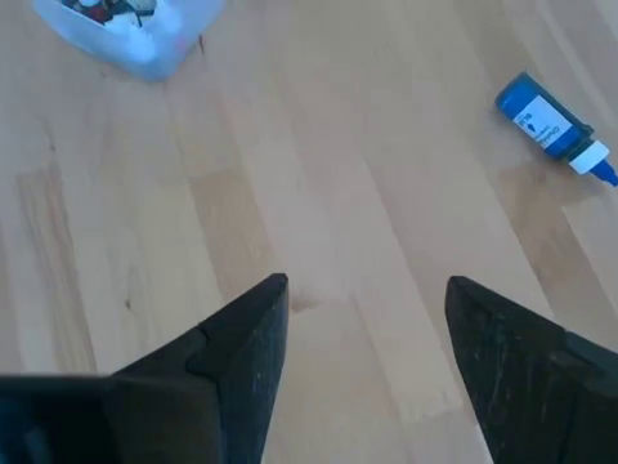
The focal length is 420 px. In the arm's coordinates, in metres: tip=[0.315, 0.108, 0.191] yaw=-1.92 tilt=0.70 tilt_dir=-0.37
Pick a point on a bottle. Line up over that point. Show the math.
Bottle: pixel (528, 105)
Where the gripper would land: (336, 350)
Offset right in the picture ≈ 0.155 m
Offset up in the picture ≈ 0.191 m
Picture right, in the arm's axes = (cos(yaw), sin(yaw)) = (cos(-1.92), sin(-1.92)) = (-0.342, -0.940)
Picture up, in the arm's axes = (-sin(yaw), cos(yaw)) = (0.940, -0.342)
Move = offset right × picture right + offset up × picture up = 0.155 × (-0.342, -0.940) + 0.191 × (0.940, -0.342) = (0.127, -0.211) m
New position = tip + move = (0.315, 0.108) + (0.127, -0.211) = (0.442, -0.103) m
Distance to move = √(0.127² + (-0.211)²) = 0.246 m
Already lined up (within 0.02 m)? 0.246 ≥ 0.02, so no
